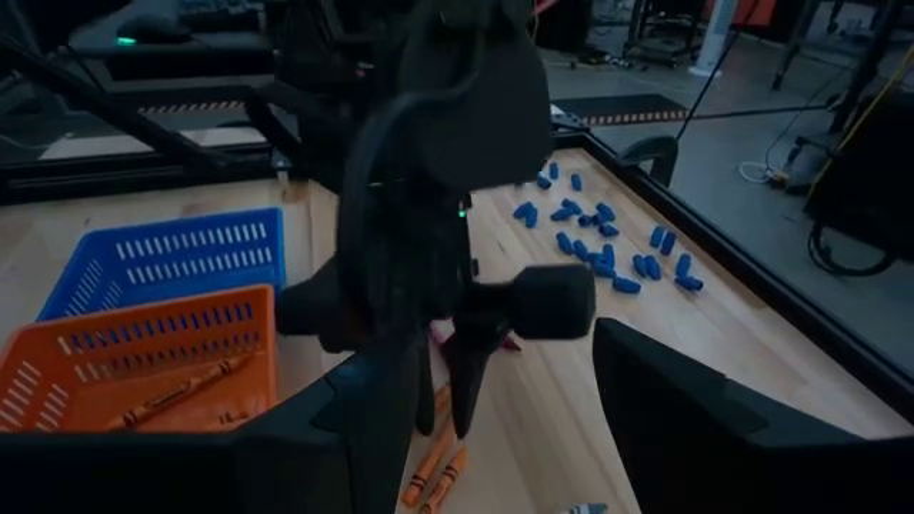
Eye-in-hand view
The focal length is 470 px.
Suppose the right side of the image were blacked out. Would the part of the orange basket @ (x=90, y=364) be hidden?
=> no
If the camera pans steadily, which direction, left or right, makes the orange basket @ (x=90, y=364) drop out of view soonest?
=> right
